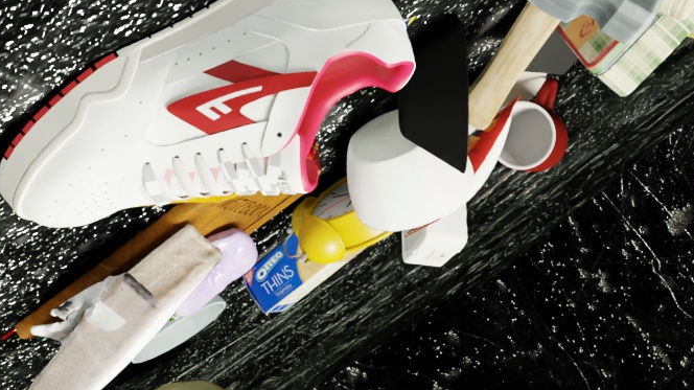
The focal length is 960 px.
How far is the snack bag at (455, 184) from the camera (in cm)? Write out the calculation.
Edges: (387, 142), (515, 108)
Real size: about 13.0 cm
Size in the image = sqrt((515 - 387)^2 + (142 - 108)^2) = 132 px
Distance = focal length * real size / size in the image = 960 * 13.0 / 132 = 94.5 cm
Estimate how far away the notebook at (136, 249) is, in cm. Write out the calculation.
Edges: (15, 329), (299, 196)
Real size: about 27.3 cm
Size in the image = sqrt((299 - 15)^2 + (329 - 196)^2) = 314 px
Distance = focal length * real size / size in the image = 960 * 27.3 / 314 = 83.5 cm
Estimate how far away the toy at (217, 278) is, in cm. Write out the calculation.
Edges: (173, 315), (257, 249)
Real size: about 9.3 cm
Size in the image = sqrt((257 - 173)^2 + (315 - 249)^2) = 107 px
Distance = focal length * real size / size in the image = 960 * 9.3 / 107 = 83.4 cm
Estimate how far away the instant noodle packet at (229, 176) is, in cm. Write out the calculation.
Edges: (141, 181), (319, 164)
Real size: about 12.2 cm
Size in the image = sqrt((319 - 141)^2 + (181 - 164)^2) = 179 px
Distance = focal length * real size / size in the image = 960 * 12.2 / 179 = 65.4 cm
